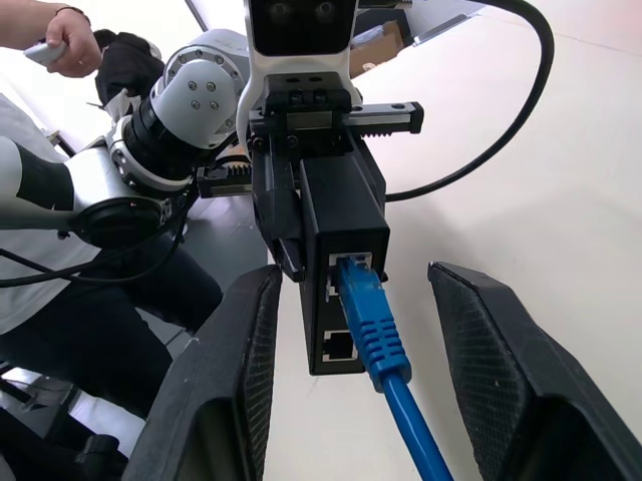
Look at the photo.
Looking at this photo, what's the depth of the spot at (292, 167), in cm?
14.5 centimeters
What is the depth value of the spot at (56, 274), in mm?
292 millimeters
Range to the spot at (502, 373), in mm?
65 millimeters
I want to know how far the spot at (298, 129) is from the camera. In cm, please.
15.3 centimeters
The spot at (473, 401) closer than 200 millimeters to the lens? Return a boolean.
True
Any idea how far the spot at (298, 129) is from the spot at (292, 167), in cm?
1.8 centimeters
